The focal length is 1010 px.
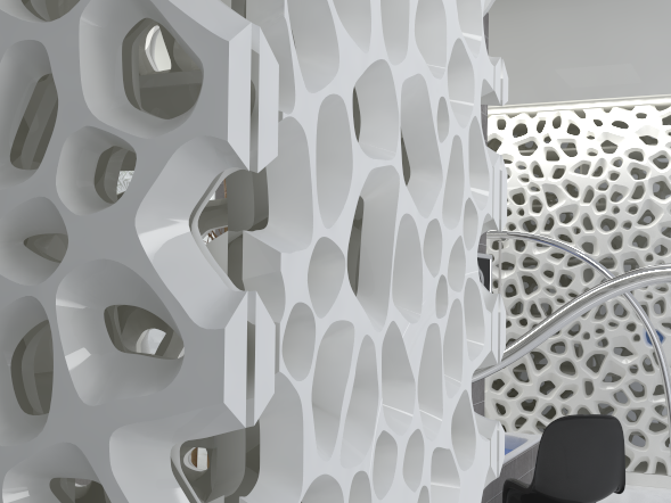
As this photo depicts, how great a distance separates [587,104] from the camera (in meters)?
8.58

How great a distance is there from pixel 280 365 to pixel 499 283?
6.55 m

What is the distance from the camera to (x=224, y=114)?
1053 mm

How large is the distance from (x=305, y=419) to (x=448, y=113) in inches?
29.9

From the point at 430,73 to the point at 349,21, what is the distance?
11.6 inches

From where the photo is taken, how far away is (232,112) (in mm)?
1061

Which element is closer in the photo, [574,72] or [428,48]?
[428,48]

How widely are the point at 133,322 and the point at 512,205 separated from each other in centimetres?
672

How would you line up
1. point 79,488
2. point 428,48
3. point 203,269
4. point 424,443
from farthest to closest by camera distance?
point 79,488 > point 428,48 > point 424,443 > point 203,269

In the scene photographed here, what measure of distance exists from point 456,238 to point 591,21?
6899 millimetres

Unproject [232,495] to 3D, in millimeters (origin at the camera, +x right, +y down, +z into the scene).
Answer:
(-129, 309, 1264)

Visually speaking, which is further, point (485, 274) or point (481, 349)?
point (485, 274)

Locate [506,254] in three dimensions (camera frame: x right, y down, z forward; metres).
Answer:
(1.47, 0.03, 8.85)

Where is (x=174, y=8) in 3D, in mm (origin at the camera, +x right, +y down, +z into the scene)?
(-173, -261, 1082)

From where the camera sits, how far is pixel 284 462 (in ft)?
4.01

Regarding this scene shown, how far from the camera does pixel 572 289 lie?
861cm

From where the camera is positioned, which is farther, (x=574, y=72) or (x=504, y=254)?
(x=504, y=254)

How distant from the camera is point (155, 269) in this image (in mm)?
1080

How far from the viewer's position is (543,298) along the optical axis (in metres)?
8.70

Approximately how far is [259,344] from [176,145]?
0.78ft

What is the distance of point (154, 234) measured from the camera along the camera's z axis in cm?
110

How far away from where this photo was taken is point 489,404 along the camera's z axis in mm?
8833

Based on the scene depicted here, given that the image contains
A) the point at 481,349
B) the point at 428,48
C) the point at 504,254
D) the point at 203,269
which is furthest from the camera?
the point at 504,254
